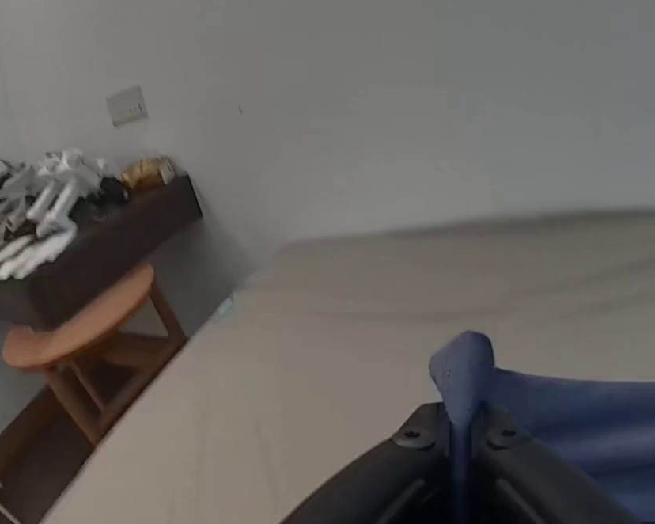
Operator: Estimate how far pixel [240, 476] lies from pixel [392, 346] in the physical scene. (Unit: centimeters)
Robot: ~32.5 centimeters.
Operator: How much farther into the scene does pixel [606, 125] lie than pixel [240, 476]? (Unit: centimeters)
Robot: ~18.7 centimeters.
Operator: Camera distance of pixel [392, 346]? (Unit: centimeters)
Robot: ~74.7 centimeters.
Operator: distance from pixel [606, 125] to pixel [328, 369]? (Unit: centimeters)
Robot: ~74.4 centimeters.
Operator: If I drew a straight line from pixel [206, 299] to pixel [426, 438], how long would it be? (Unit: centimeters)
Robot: ~155.9 centimeters.
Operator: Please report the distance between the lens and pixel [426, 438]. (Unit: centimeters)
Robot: ~9.3 centimeters.
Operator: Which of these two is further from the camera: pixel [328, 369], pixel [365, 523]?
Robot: Pixel [328, 369].
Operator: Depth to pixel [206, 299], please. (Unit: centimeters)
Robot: ~158.2 centimeters.
